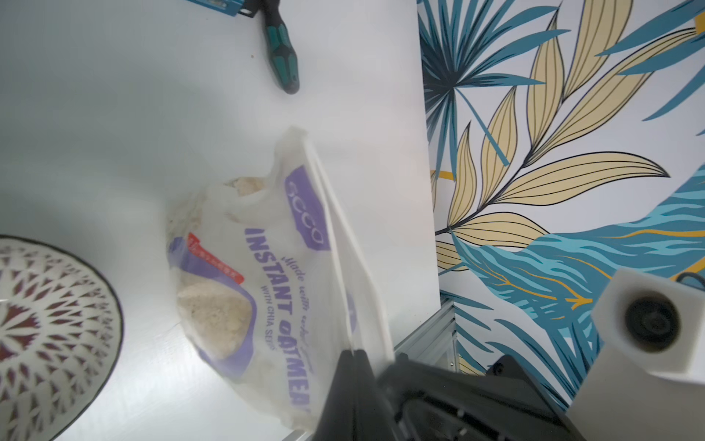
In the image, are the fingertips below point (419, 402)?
no
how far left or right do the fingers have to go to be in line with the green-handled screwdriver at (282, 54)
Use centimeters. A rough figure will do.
8 centimeters left
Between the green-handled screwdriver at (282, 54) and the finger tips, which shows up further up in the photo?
the green-handled screwdriver at (282, 54)
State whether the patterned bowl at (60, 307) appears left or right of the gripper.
left
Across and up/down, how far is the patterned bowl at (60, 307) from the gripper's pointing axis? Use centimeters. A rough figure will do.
19 centimeters left, 3 centimeters down
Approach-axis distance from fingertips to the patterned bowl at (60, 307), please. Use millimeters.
58 millimeters
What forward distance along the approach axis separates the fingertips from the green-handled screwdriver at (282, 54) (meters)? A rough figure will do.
0.26 meters
